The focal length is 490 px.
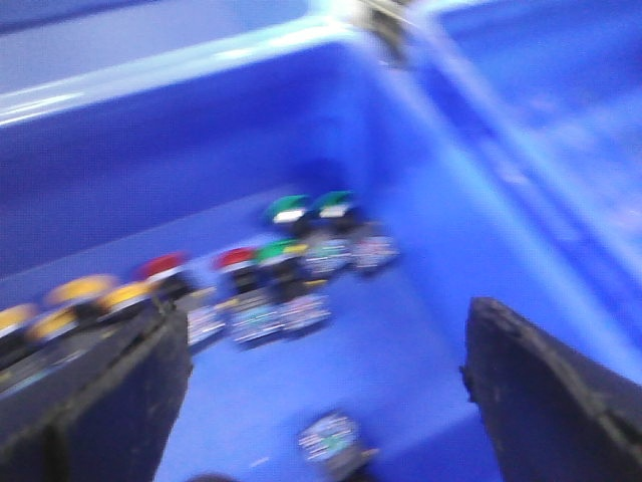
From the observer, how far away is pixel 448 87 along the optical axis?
1.191ft

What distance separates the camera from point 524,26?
44.7cm

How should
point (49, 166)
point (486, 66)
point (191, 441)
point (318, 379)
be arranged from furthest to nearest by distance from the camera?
point (486, 66) > point (318, 379) > point (191, 441) > point (49, 166)

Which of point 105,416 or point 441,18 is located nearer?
point 105,416

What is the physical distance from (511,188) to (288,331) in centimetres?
19.9

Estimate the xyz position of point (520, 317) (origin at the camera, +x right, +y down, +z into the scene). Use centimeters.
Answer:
(3.8, 1.9, 9.4)

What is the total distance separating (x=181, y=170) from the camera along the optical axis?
395mm

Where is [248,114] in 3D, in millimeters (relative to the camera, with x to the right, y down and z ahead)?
(-57, -80, 381)

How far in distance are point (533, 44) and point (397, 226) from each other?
0.760 ft

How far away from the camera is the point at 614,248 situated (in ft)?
0.918

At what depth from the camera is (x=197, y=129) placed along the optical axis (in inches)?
14.46

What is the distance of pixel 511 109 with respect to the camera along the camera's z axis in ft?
1.839

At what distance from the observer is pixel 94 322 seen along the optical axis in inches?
13.59

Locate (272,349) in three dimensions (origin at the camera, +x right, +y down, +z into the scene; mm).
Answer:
(-40, 105, 396)

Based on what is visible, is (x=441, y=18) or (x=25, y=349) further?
(x=441, y=18)

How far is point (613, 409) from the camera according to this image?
0.218 ft

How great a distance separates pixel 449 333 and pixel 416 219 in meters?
0.098

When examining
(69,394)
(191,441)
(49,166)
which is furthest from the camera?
(191,441)

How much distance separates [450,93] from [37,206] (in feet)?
1.023

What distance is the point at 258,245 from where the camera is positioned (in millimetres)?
444

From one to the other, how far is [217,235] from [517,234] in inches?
10.41

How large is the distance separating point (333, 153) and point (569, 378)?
40.1cm

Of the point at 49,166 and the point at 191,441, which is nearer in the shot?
the point at 49,166
